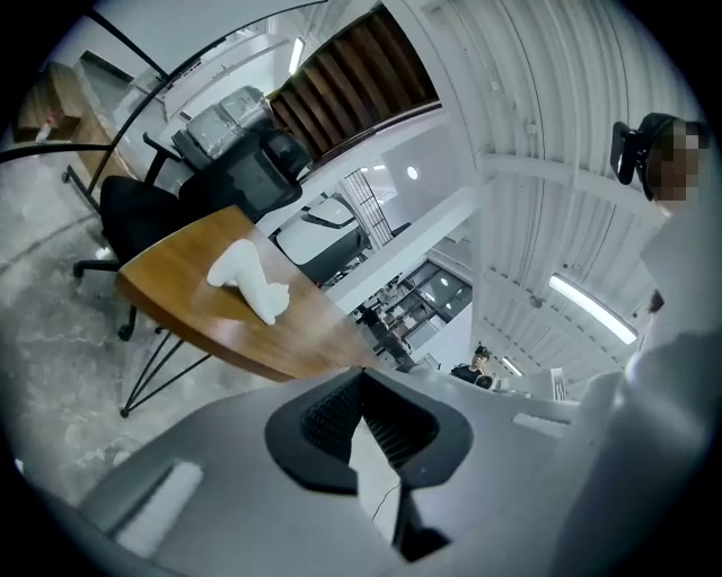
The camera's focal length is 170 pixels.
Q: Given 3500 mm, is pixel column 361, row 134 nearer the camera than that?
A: Yes.
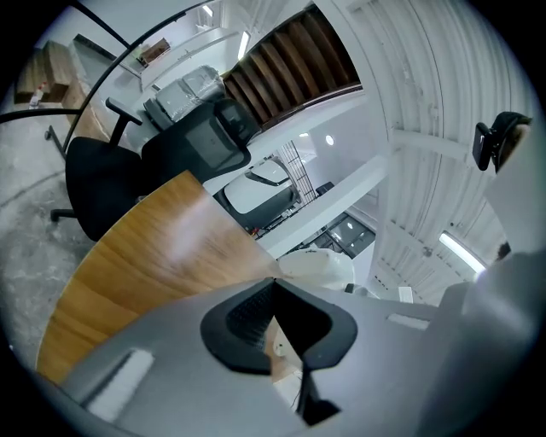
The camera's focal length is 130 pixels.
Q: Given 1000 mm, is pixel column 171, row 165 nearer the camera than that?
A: Yes.
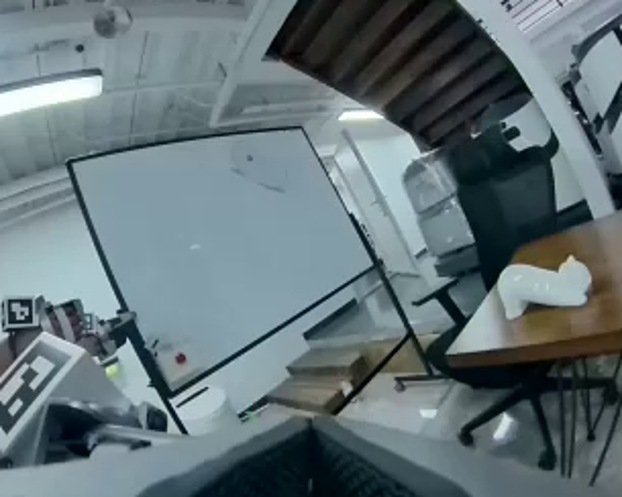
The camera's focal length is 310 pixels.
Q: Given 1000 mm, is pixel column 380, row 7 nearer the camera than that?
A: No.
